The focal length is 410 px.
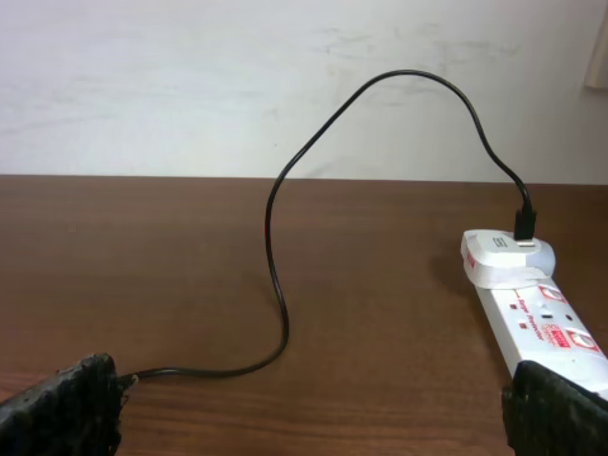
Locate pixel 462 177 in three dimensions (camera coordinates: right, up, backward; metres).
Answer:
(0.240, 0.075, -0.611)

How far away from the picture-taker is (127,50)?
21.75 inches

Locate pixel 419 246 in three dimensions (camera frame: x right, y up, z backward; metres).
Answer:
(0.131, -0.021, -0.458)

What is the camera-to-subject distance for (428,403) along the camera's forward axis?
282 mm

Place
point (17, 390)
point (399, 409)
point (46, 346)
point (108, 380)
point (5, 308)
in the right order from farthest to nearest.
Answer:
point (5, 308) > point (46, 346) > point (17, 390) > point (399, 409) > point (108, 380)

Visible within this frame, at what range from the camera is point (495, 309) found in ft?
1.089

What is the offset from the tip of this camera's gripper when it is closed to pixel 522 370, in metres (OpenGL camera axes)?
(0.046, 0.003, 0.006)

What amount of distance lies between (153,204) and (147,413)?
33.4 cm

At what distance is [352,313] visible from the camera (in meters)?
0.365

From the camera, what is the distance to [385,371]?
30.8 cm

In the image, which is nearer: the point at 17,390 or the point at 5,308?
the point at 17,390

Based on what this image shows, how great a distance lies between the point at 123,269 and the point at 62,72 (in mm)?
328

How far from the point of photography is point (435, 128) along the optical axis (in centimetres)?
57.7

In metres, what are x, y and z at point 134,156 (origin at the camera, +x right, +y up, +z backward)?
(-0.255, 0.108, -0.628)

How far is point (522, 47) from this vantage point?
51.6 cm

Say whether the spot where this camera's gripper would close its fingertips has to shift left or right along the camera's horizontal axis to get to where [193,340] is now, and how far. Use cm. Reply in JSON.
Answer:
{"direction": "left", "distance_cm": 9.3}

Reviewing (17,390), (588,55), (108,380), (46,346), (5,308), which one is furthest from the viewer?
(588,55)

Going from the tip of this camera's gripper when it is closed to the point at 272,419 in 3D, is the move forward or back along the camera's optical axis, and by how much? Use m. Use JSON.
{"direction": "forward", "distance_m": 0.180}

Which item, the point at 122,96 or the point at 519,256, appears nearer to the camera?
the point at 519,256

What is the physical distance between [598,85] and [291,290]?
482mm

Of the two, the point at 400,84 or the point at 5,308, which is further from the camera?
the point at 400,84

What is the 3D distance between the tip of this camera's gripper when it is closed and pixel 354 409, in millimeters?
208

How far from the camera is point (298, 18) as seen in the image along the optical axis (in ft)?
1.704

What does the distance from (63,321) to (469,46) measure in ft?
1.807

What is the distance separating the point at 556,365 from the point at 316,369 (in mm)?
169

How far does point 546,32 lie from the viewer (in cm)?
50.5

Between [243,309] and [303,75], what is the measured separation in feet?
1.106
